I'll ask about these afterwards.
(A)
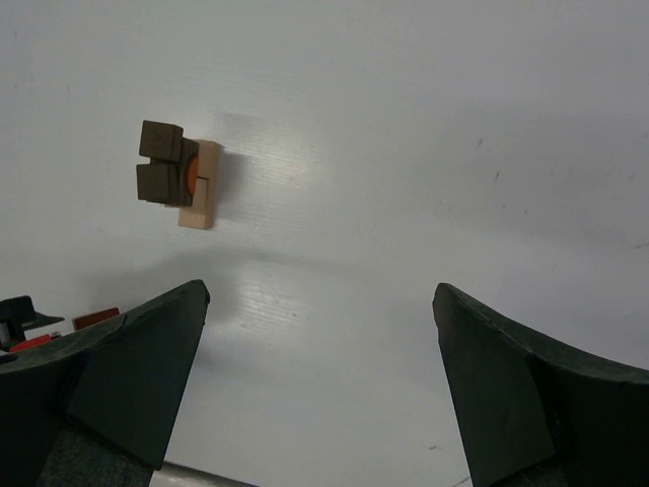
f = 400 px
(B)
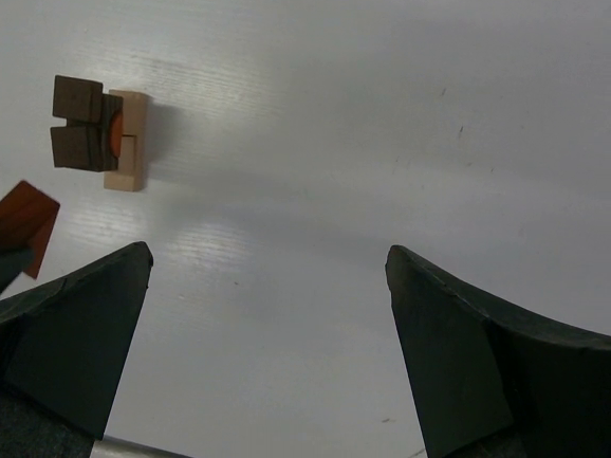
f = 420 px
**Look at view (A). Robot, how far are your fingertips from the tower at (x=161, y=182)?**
roughly 24 centimeters

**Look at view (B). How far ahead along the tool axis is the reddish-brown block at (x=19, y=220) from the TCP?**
roughly 6 centimeters

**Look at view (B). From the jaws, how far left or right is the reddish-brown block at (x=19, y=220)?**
14 centimeters to the left

